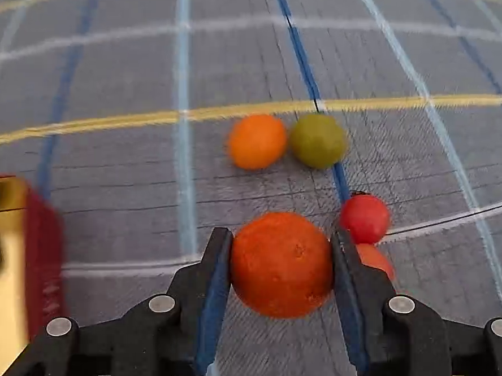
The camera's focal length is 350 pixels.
> Width of the green fruit at (317, 136) please. Reply in plain English.
roughly 3.4 cm
